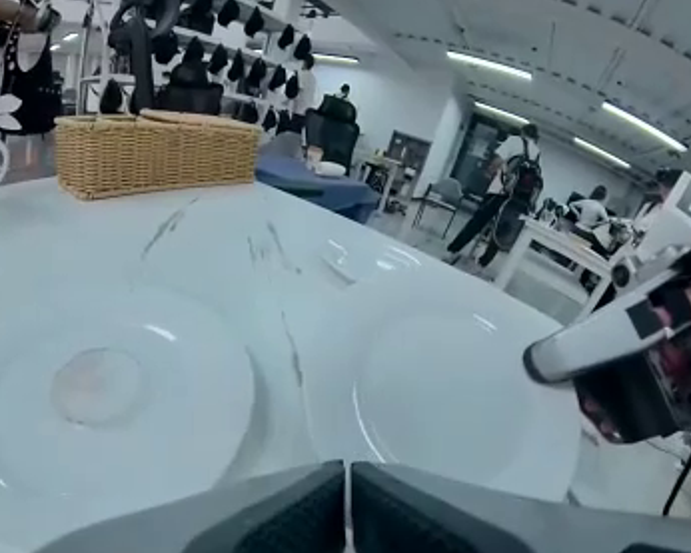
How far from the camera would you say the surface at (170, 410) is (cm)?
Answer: 11.2 centimeters
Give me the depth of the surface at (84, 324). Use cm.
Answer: 14.0 centimeters
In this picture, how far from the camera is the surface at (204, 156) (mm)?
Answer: 426 millimeters
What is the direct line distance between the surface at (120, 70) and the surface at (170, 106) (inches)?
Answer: 23.3 inches
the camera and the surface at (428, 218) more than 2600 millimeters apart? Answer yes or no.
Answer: Yes
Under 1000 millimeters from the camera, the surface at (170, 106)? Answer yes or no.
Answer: No
